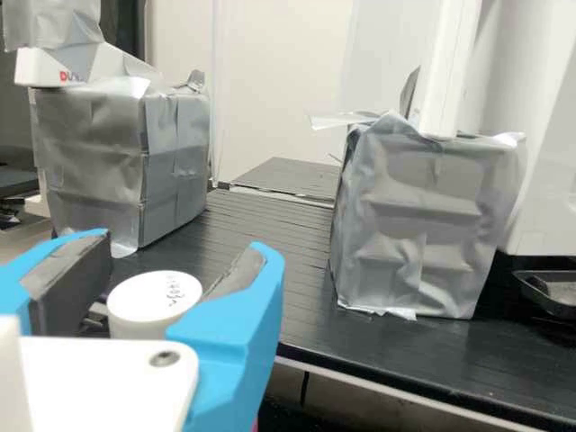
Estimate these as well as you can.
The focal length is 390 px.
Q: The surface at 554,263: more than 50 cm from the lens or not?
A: No
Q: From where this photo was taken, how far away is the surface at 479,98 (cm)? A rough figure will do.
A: Close to 28 cm.
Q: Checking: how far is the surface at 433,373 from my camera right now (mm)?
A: Roughly 197 mm.
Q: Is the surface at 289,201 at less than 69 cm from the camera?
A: Yes
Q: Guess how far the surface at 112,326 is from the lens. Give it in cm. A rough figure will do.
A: It's about 16 cm away.
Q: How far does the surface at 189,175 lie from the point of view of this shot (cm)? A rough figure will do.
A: Looks like 33 cm.
